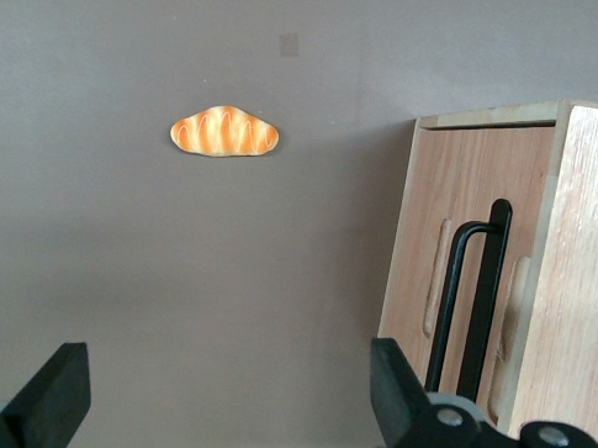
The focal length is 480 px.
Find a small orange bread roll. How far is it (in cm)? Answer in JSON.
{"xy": [225, 133], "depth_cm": 59.3}
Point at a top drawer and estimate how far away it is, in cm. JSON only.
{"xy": [530, 227], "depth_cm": 33.3}
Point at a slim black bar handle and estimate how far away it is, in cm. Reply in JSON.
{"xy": [485, 295], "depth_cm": 37.5}
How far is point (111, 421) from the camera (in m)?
0.662
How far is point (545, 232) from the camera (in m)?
0.308
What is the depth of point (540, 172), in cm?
33.0
